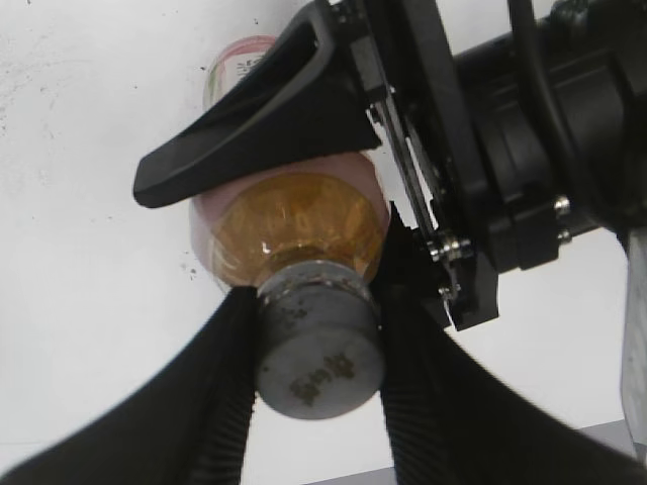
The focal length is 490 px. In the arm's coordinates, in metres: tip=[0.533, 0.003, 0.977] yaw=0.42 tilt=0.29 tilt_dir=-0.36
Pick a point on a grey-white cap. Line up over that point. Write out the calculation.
Grey-white cap: pixel (320, 355)
Where the gripper would land: (321, 327)
Error right in the picture ≈ -0.004 m
Error up in the picture ≈ 0.013 m (as if seen from straight overhead; perspective puts the point's pixel below the landing spot)
Picture right, in the arm's axes = (cos(yaw), sin(yaw)) = (cos(0.42), sin(0.42)) = (0.913, 0.408)
Picture up, in the arm's axes = (-sin(yaw), cos(yaw)) = (-0.408, 0.913)
Move = error right × picture right + error up × picture up = -0.004 × (0.913, 0.408) + 0.013 × (-0.408, 0.913) = (-0.009, 0.010) m
New position = tip + move = (0.533, 0.003) + (-0.009, 0.010) = (0.524, 0.013) m
Distance to move = √((-0.009)² + 0.010²) = 0.013 m
Lined up to begin with (within 0.02 m)? 0.013 < 0.02, so yes
